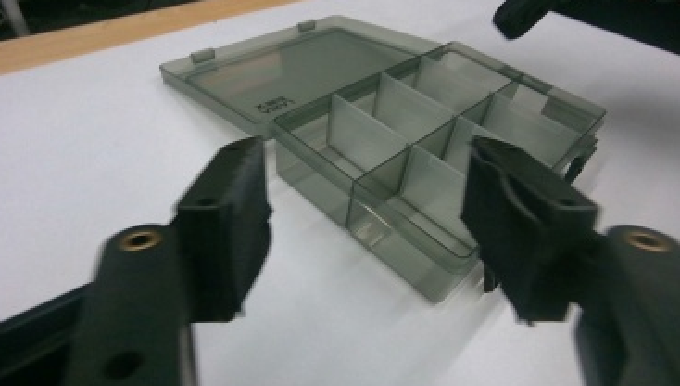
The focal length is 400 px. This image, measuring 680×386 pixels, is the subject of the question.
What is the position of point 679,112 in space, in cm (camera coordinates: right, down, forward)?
(32.4, -7.7, 38.1)

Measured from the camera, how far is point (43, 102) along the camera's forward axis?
275 mm

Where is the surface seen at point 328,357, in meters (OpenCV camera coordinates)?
(-0.005, 0.071, 0.176)

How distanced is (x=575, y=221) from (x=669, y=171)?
31.3cm

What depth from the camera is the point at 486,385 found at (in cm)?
17.6

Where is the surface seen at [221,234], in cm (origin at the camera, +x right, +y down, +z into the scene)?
(-2.2, 0.8, 7.4)

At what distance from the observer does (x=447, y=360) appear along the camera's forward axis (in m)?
0.181

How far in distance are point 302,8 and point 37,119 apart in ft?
0.966

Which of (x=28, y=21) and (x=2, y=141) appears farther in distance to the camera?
(x=28, y=21)

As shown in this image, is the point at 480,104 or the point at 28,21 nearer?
the point at 480,104

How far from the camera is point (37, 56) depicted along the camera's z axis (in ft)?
1.138

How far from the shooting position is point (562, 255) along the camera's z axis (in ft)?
0.252

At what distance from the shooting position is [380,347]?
18.2cm

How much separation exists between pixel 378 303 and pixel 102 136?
0.205 m

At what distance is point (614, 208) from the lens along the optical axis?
0.879 feet

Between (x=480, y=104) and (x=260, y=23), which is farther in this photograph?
(x=260, y=23)

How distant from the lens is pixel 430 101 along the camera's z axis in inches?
10.22

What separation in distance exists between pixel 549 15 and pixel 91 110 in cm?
56.3

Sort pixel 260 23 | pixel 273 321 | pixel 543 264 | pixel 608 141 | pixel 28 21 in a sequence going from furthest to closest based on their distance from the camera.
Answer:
pixel 28 21 → pixel 260 23 → pixel 608 141 → pixel 273 321 → pixel 543 264

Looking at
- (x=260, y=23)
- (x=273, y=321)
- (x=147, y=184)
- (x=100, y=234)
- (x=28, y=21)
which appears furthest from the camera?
(x=28, y=21)

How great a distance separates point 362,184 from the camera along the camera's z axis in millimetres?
196

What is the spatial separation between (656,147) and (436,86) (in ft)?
0.641
